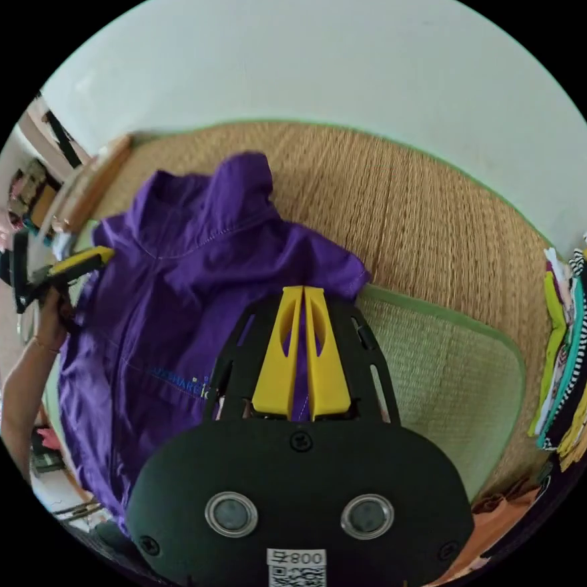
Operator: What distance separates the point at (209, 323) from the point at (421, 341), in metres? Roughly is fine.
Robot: 0.23 metres
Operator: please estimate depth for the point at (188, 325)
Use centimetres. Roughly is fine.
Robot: 20 centimetres
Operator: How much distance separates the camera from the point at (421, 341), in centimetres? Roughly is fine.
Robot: 17 centimetres
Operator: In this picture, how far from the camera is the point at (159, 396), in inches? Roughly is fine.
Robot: 7 inches
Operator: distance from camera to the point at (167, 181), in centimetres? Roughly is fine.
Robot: 27 centimetres
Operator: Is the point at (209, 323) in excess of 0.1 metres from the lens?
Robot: yep
